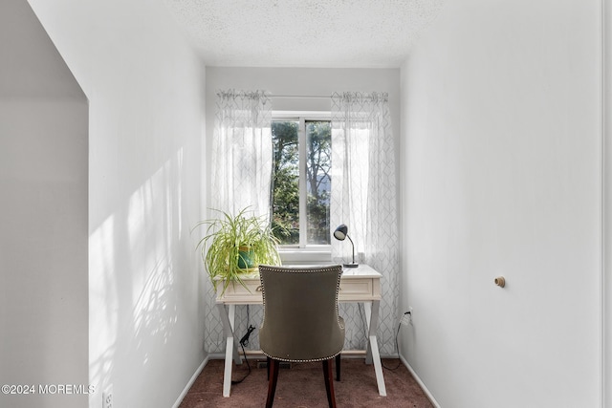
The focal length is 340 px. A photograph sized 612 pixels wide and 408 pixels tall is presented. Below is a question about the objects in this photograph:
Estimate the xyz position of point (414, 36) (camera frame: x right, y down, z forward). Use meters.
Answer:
(0.78, -1.21, 2.47)

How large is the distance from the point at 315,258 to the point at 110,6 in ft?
7.26

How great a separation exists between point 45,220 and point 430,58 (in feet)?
7.58

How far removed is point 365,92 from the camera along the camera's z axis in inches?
116

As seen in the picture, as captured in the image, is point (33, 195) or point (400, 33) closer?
point (33, 195)

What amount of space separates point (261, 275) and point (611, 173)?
1.58 meters

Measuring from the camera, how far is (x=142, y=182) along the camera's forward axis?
173 cm

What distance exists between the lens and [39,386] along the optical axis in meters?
1.27

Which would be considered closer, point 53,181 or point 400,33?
point 53,181

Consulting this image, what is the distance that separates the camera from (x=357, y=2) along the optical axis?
2053mm

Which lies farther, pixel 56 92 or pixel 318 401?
pixel 318 401

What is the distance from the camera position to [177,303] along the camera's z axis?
223 centimetres

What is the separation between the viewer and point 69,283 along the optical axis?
1256mm

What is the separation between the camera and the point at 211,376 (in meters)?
2.59

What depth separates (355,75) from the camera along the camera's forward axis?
2975mm

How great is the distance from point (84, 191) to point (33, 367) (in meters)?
0.68

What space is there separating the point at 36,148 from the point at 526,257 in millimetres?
1893

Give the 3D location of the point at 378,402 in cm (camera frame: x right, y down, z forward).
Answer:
(48, 131, 225)

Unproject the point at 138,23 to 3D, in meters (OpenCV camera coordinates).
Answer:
(-0.84, -0.90, 1.71)

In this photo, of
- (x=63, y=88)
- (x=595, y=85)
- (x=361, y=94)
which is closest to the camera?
(x=595, y=85)

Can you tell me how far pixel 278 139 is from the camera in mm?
3059

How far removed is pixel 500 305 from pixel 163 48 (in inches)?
88.1

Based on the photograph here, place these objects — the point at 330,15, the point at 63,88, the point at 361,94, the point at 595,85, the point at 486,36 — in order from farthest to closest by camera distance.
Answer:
1. the point at 361,94
2. the point at 330,15
3. the point at 486,36
4. the point at 63,88
5. the point at 595,85
